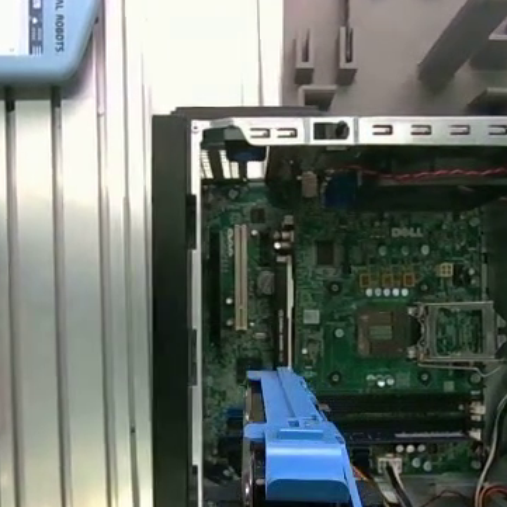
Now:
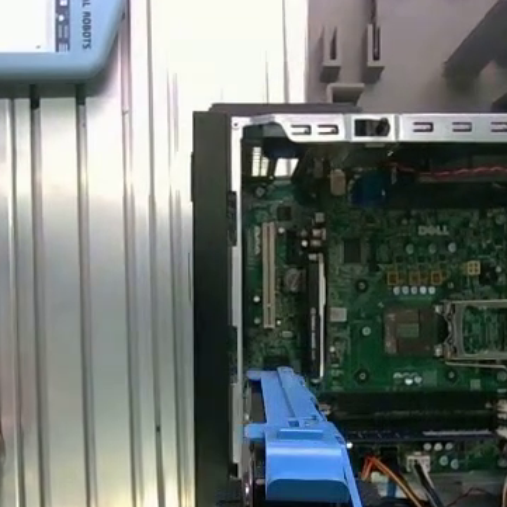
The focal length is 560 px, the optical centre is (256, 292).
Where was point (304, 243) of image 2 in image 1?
[276, 245]
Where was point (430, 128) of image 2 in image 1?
[389, 131]
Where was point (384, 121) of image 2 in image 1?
[342, 124]
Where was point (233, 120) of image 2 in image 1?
[193, 123]
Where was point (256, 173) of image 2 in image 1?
[227, 175]
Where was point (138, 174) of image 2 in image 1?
[113, 177]
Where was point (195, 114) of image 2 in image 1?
[155, 118]
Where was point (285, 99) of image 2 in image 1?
[260, 101]
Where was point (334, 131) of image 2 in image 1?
[293, 134]
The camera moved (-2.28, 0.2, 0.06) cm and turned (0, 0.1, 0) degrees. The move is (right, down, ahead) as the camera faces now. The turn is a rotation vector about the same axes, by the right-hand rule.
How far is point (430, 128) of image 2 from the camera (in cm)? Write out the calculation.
Same point in image 1: (389, 131)
Lens distortion: small
Corrected for the turn = (389, 131) rotated by (0, -0.1, 0) degrees = (388, 131)
Parallax in x = 388 − 430 = -42 px
Pixels from centre = 388 − 256 = 132 px
Depth = (focal length × move right − pixels from centre × move ahead) / parallax = (560 × (-2.28) − 132 × 0.06) / (-42) = (-1276.8 − 7.92) / (-42) = -1284.72 / (-42) = 30.6 cm
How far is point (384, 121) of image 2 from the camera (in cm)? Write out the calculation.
Same point in image 1: (342, 124)
Lens distortion: small
Corrected for the turn = (342, 124) rotated by (0, -0.1, 0) degrees = (341, 124)
Parallax in x = 341 − 384 = -43 px
Pixels from centre = 341 − 256 = 85 px
Depth = (focal length × move right − pixels from centre × move ahead) / parallax = (560 × (-2.28) − 85 × 0.06) / (-43) = (-1276.8 − 5.1) / (-43) = -1281.9 / (-43) = 29.8 cm
